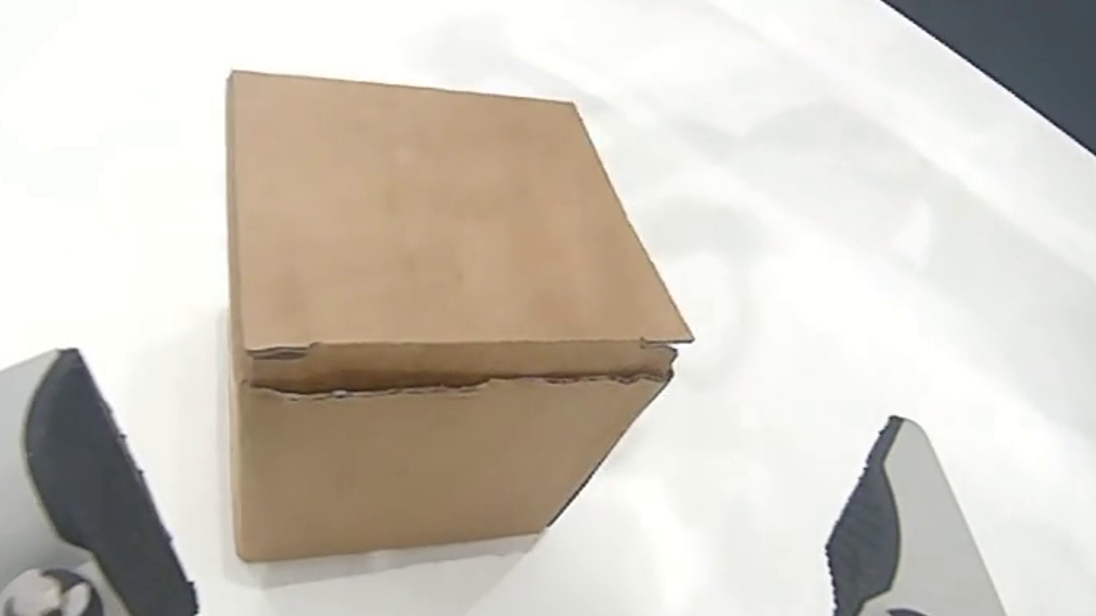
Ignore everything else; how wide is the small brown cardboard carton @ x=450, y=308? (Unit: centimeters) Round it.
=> Probably around 8 cm.
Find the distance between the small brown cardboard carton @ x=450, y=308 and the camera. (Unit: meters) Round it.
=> 0.14 m from the camera.
